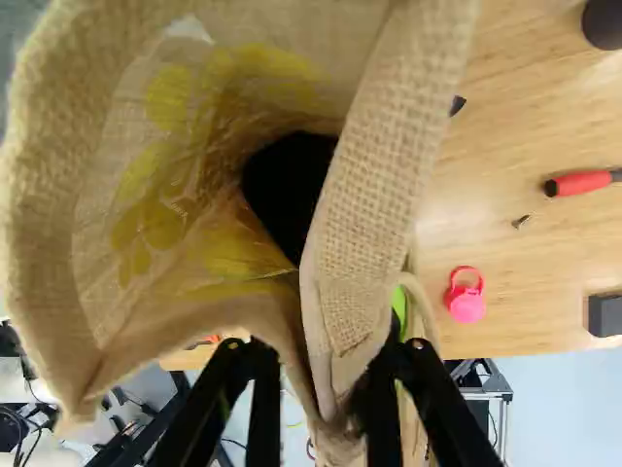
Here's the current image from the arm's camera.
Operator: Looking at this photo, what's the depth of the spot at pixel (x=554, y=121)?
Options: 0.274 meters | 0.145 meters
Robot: 0.274 meters
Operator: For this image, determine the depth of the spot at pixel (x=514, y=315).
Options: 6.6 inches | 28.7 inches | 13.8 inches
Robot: 13.8 inches
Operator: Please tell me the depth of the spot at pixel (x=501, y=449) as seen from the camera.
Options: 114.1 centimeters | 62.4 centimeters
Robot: 62.4 centimeters
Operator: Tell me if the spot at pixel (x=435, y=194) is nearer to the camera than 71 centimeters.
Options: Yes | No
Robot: Yes
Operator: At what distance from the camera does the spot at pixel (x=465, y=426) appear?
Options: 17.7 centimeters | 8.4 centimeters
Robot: 8.4 centimeters
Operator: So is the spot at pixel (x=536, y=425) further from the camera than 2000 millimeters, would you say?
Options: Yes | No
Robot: No
